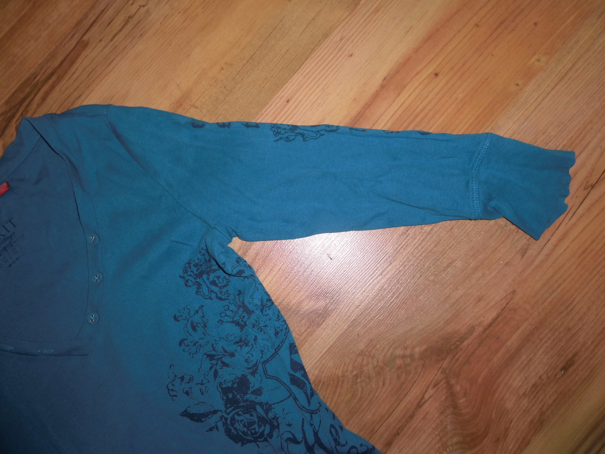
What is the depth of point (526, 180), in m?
0.494
